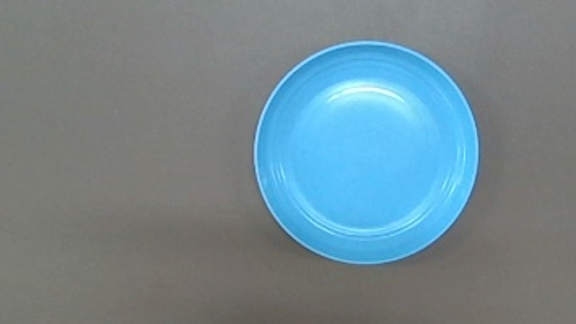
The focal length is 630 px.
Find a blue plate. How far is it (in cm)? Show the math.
Location: (368, 134)
Edge pixels: (254, 152), (477, 152)
Size in the image = 477 - 254 = 223 px
True size: about 19.6 cm
Depth = focal length * true size / size in the image = 630 * 19.6 / 223 = 55.4 cm
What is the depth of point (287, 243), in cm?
59.5
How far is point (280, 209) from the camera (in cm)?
57.0
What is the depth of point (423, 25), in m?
0.558
